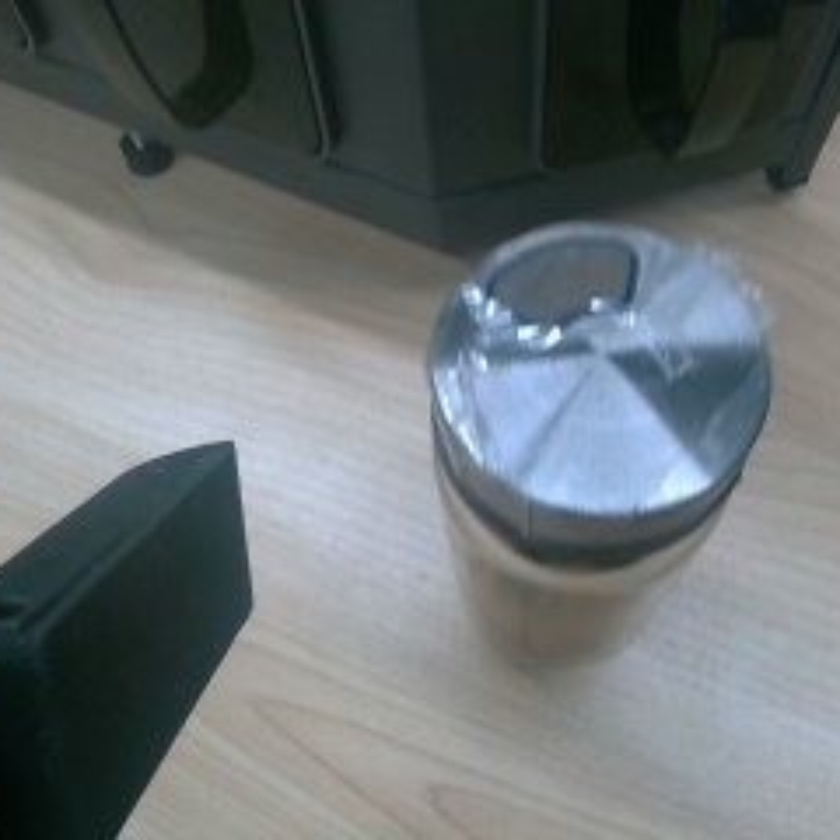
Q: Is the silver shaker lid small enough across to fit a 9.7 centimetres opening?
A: Yes.
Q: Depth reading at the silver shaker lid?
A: 11.8 centimetres.
